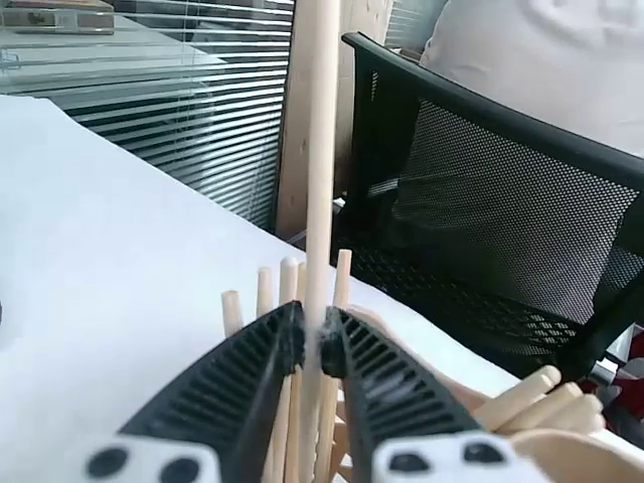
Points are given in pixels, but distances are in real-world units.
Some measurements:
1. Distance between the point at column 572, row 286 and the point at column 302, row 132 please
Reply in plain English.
Looks like 79.7 centimetres.
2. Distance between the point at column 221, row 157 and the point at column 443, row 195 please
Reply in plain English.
Looks like 65.7 centimetres.
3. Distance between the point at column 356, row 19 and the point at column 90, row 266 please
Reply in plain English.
Looks like 105.5 centimetres.
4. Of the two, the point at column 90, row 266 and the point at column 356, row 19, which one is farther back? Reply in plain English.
Farther: the point at column 356, row 19
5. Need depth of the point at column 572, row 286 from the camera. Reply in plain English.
Close to 60.9 centimetres.
